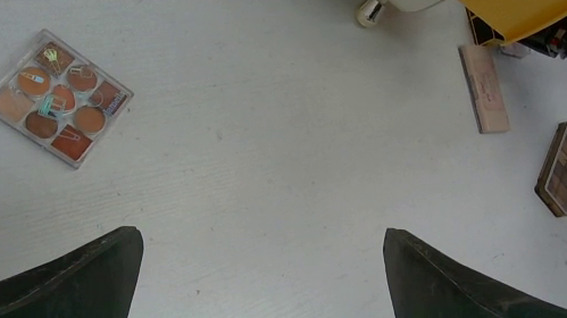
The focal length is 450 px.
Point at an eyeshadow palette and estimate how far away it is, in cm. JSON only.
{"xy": [53, 95], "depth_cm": 29.2}
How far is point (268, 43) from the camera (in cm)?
38.8
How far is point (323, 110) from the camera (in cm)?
40.1
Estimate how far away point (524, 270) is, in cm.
48.9
